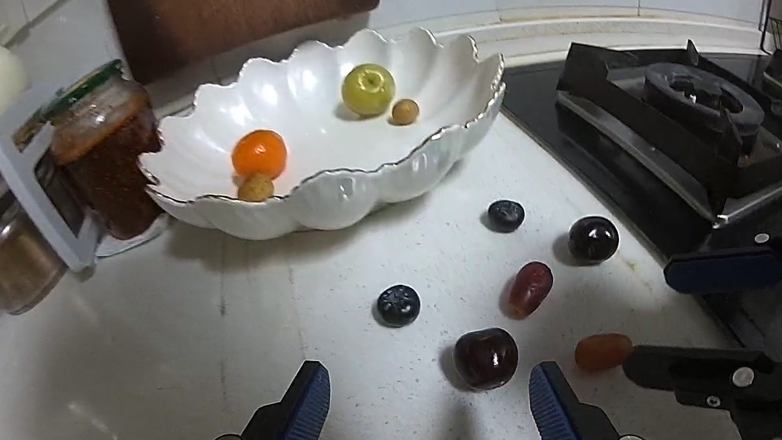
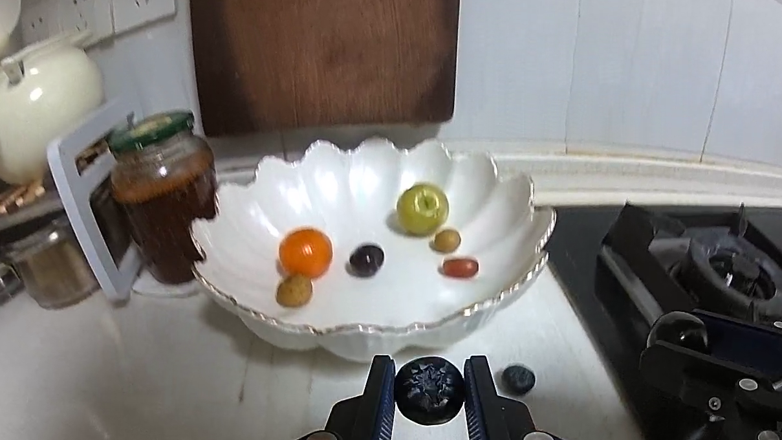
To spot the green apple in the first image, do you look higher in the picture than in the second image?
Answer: yes
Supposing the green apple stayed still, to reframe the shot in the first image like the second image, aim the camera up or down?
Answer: up
